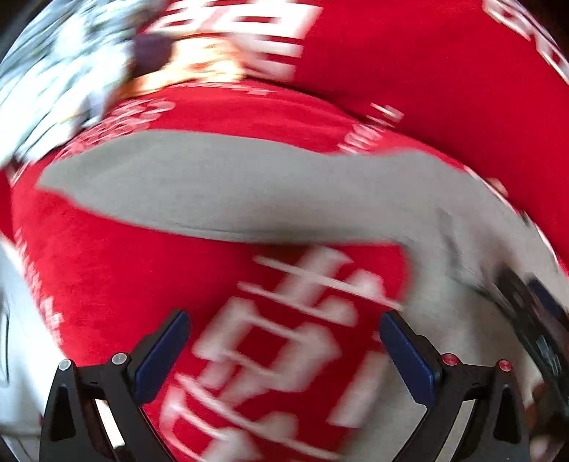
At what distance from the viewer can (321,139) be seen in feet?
0.860

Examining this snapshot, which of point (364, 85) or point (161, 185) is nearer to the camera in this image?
point (161, 185)

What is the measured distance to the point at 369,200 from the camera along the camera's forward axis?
187 millimetres

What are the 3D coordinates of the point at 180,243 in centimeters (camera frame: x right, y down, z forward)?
(-7.9, 0.9, 15.8)

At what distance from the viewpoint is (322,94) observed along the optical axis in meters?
0.337

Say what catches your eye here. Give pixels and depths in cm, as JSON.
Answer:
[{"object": "small grey garment", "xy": [222, 189], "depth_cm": 18.2}]

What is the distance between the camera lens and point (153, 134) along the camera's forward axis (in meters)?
0.213

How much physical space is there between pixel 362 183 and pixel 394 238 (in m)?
0.068

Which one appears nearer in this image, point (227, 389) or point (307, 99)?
point (227, 389)

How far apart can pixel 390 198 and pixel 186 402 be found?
22.7cm

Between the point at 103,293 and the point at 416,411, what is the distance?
0.764 feet

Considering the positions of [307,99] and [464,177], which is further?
[307,99]

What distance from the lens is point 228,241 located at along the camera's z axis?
0.161 metres

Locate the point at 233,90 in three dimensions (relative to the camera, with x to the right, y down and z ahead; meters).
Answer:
(-0.082, -0.230, 0.312)

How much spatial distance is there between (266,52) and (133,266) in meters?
0.365

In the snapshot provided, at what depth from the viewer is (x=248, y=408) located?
0.102 meters

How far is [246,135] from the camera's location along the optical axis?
0.234m

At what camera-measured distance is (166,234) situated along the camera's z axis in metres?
0.160
